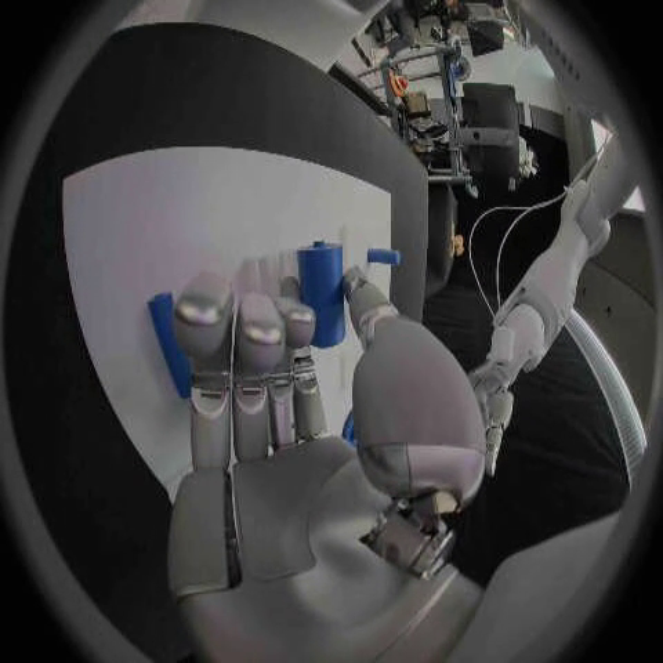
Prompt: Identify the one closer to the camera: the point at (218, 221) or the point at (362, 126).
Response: point at (218, 221)

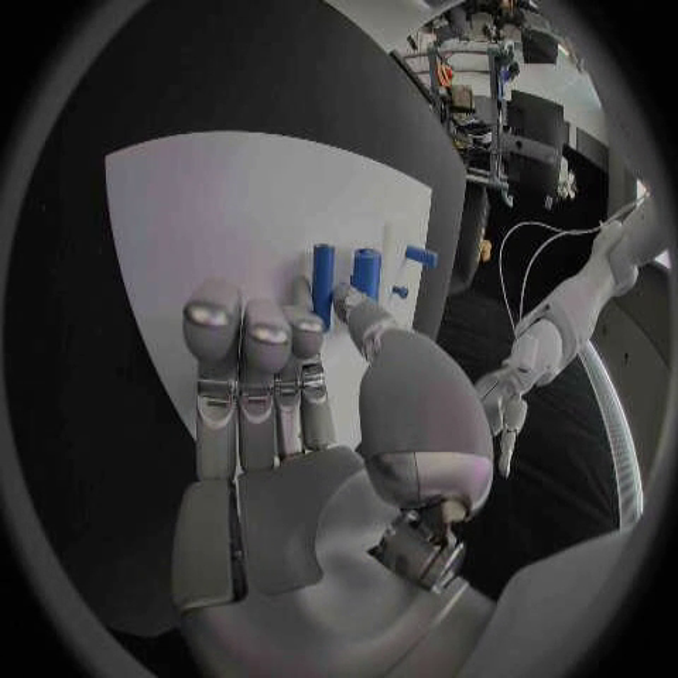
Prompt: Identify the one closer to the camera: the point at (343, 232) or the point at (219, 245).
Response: point at (219, 245)

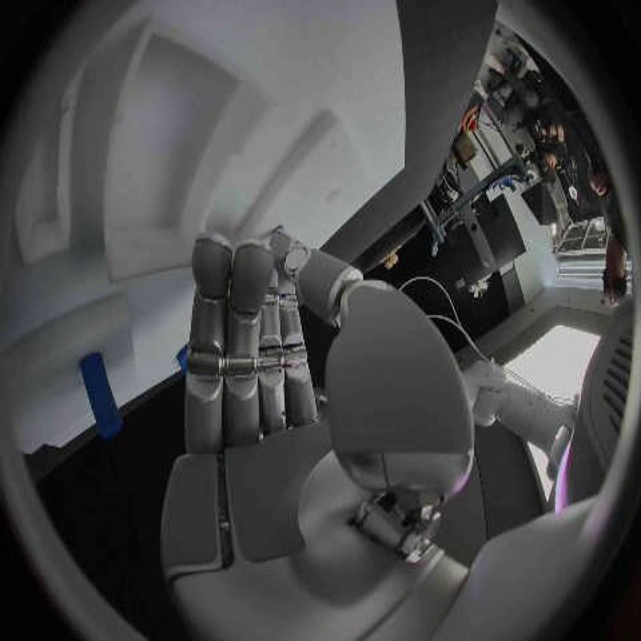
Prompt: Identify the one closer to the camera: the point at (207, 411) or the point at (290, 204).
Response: point at (207, 411)

